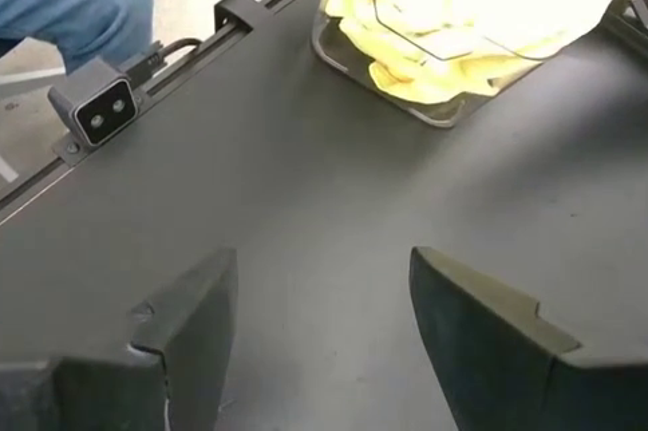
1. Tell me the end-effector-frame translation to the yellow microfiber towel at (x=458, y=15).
Right 9.8 centimetres, up 6.6 centimetres, forward 19.5 centimetres
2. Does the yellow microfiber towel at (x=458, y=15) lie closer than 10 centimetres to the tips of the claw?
No
